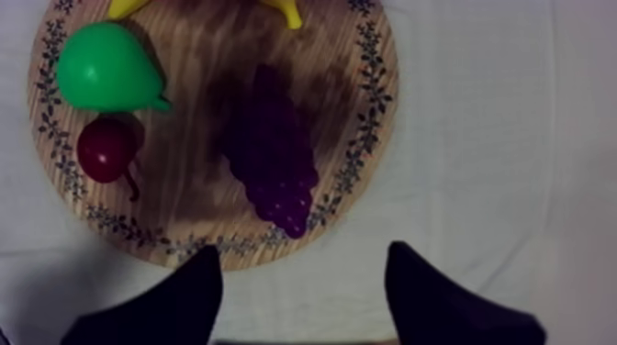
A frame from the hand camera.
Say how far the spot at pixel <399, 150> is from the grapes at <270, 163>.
It comes to 12.9 cm.
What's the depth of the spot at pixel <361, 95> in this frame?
Looks like 28.2 cm.
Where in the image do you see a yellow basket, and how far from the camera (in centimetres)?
This photo doesn't show any yellow basket.
